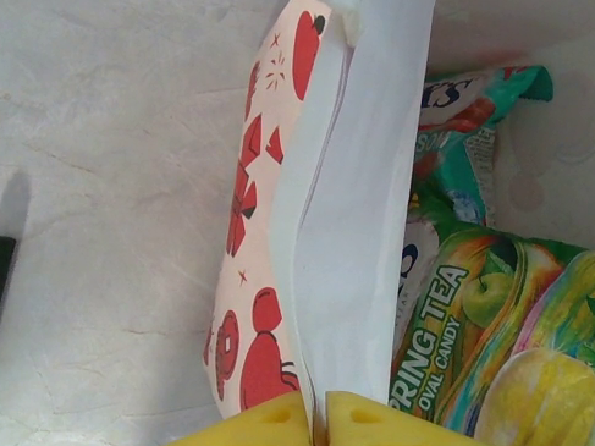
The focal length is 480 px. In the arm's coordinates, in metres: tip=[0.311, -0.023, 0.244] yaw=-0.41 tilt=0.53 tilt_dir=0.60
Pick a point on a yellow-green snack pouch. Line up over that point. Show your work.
Yellow-green snack pouch: at (585, 374)
Going straight down, the gripper lands at: (213, 288)
Offset right in the picture ≈ 0.094 m
Offset up in the picture ≈ -0.009 m
Picture right, in the arm's axes = (cos(yaw), sin(yaw)) = (cos(-0.41), sin(-0.41)) = (0.917, -0.399)
Picture up, in the arm's axes = (-sin(yaw), cos(yaw)) = (0.399, 0.917)
Move = offset right × picture right + offset up × picture up = 0.094 × (0.917, -0.399) + (-0.009) × (0.399, 0.917) = (0.083, -0.046) m
New position = tip + move = (0.311, -0.023) + (0.083, -0.046) = (0.394, -0.069) m
Length of the move = √(0.083² + (-0.046)²) = 0.095 m
Already lined up (within 0.02 m)? 0.095 ≥ 0.02, so no
